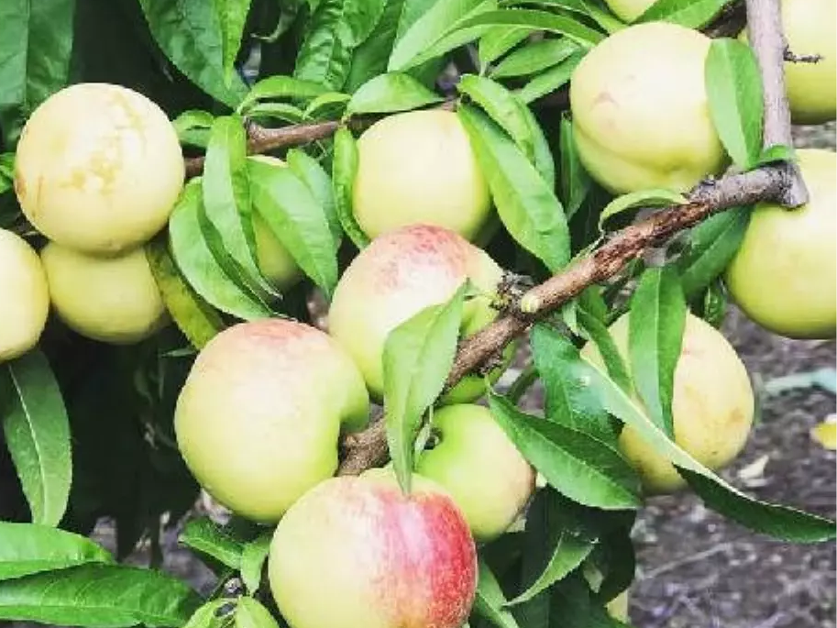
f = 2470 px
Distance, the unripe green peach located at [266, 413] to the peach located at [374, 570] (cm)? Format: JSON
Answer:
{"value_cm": 6.8}
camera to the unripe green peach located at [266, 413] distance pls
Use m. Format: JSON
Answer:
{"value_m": 0.820}
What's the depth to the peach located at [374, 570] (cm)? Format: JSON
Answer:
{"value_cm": 79.1}
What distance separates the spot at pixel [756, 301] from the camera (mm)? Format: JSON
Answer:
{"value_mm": 863}
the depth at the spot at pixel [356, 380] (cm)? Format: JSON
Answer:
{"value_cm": 84.1}
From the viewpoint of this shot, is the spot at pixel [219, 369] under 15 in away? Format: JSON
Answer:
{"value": false}
